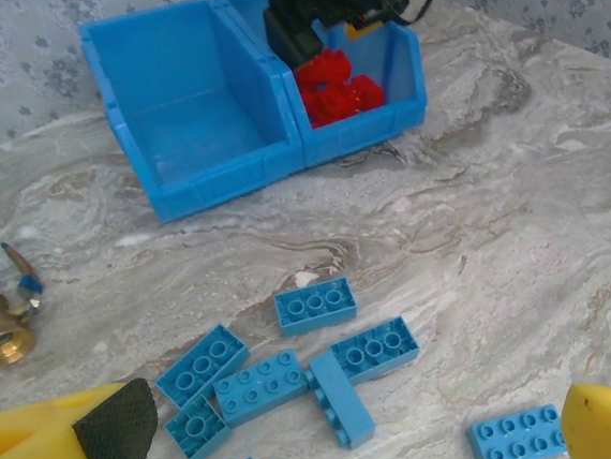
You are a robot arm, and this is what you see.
[request] Would denying that the small blue brick at (325, 304) is to the left of the half-cropped blue lego at (516, 440) be a mistake?
[reply] yes
[request] If the half-cropped blue lego at (516, 440) is tapped gently on its right side as the camera sees it, so it shifts a bit, are the small blue brick at (325, 304) and the half-cropped blue lego at (516, 440) further apart or closer together afterwards?
[reply] closer together
[request] If a level laser beam moves downward across the image from its top, which of the half-cropped blue lego at (516, 440) or the small blue brick at (325, 304) does it cross first?
[reply] the small blue brick
